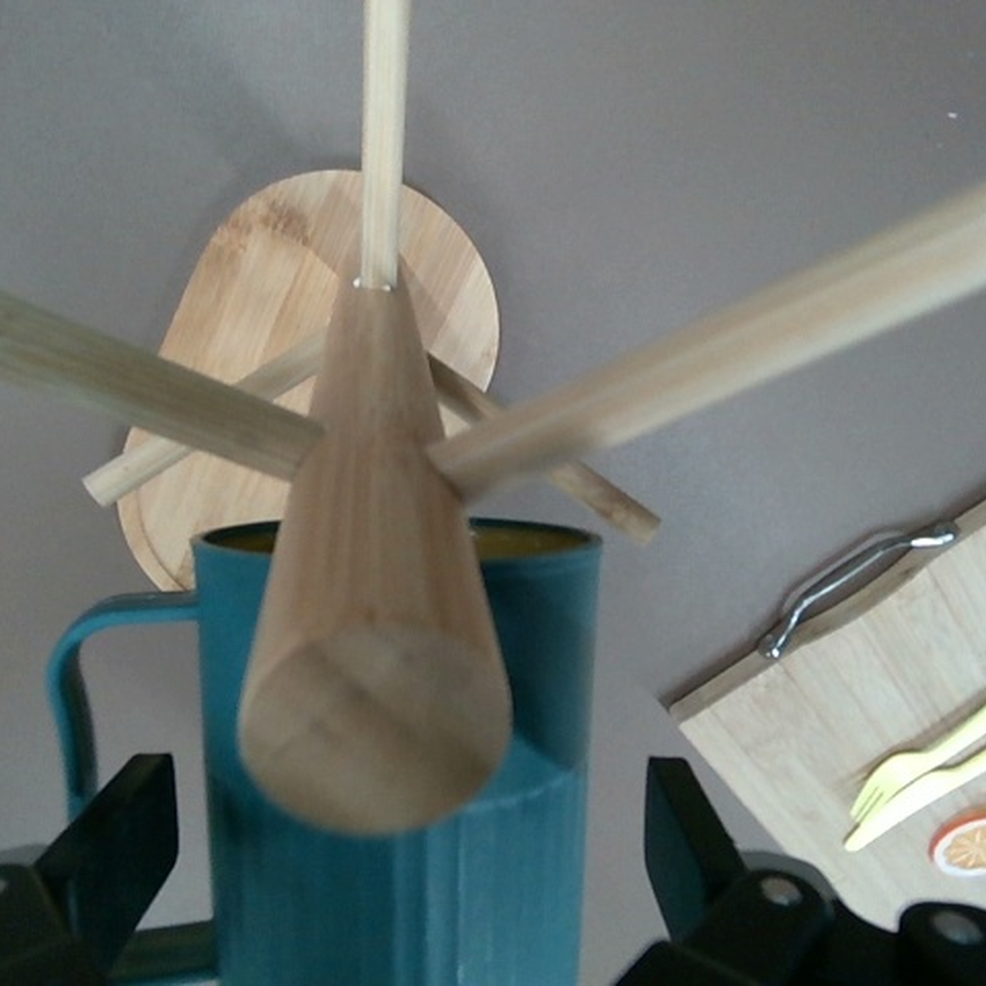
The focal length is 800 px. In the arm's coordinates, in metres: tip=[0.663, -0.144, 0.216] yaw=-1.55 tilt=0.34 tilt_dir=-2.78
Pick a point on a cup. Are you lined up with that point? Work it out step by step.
Cup: pixel (418, 904)
Spot straight below the gripper: (379, 446)
Gap right in the picture ~ -0.001 m
Gap up in the picture ~ 0.027 m (measured in the arm's xy plane; from this camera angle, the point appears below the landing spot)
Picture right, in the arm's axes = (cos(yaw), sin(yaw)) = (cos(-1.55), sin(-1.55)) = (0.021, -1.000)
Picture up, in the arm's axes = (-sin(yaw), cos(yaw)) = (1.000, 0.021)
Move = gap right * picture right + gap up * picture up = -0.001 * (0.021, -1.000) + 0.027 * (1.000, 0.021) = (0.027, 0.002) m
Goal = tip + move = (0.663, -0.144) + (0.027, 0.002) = (0.690, -0.142) m
Length of the move = sqrt(0.027**2 + 0.002**2) = 0.027 m
Lined up (within 0.02 m)? 0.027 >= 0.02, so no
